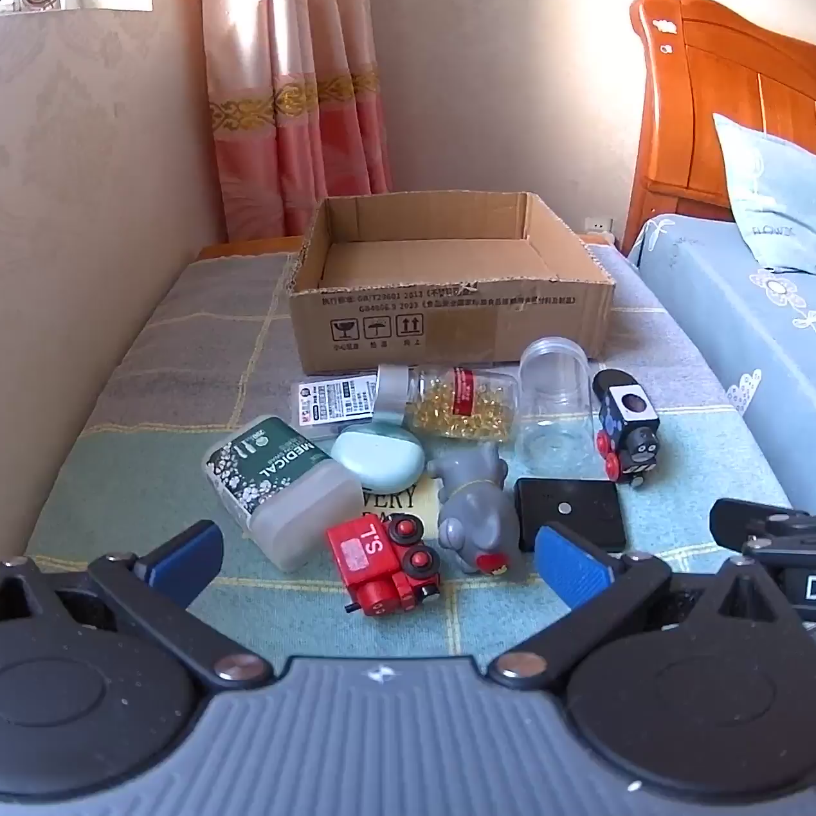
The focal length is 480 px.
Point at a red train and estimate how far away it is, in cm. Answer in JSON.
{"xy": [387, 570], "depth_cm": 22.9}
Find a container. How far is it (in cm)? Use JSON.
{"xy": [280, 486], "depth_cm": 25.3}
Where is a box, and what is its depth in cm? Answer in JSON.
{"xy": [469, 300], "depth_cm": 33.8}
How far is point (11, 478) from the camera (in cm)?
27.1
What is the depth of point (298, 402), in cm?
35.0
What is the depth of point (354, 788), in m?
0.039
